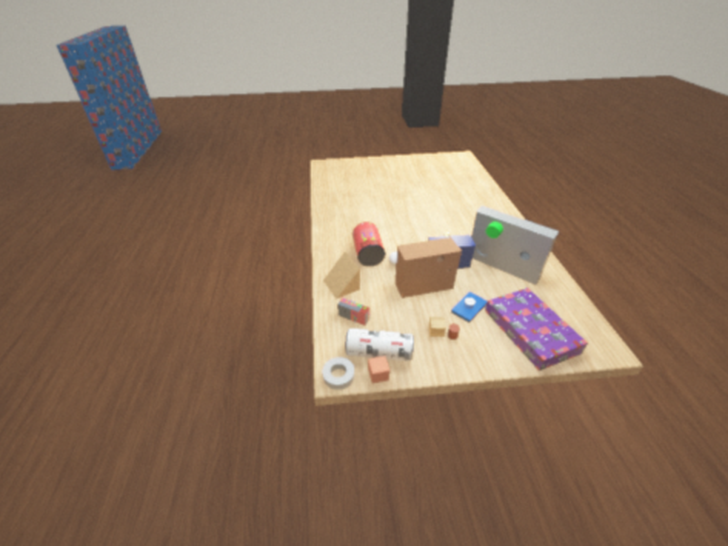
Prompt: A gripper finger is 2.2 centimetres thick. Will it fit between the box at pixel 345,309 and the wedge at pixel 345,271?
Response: yes

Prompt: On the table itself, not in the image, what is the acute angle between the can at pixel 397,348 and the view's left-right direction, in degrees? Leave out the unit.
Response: 6

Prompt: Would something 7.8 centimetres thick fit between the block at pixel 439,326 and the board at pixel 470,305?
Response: no

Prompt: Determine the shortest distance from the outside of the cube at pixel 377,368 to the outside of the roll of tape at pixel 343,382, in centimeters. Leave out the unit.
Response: 2.8

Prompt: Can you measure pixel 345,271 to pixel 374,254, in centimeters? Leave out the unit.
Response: 9.8

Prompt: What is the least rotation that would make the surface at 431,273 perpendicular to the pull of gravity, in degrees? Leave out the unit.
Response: 90

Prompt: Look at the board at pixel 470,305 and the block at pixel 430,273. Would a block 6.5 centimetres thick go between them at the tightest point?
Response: no

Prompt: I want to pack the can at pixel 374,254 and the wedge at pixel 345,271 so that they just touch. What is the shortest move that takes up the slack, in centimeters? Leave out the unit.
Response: 3.4

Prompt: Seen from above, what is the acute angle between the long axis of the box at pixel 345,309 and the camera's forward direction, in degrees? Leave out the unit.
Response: 63

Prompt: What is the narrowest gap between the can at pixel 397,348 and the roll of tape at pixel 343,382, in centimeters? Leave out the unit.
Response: 0.9

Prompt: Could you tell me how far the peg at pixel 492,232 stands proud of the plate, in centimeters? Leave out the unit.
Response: 2.1

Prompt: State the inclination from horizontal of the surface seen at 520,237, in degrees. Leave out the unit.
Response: 90

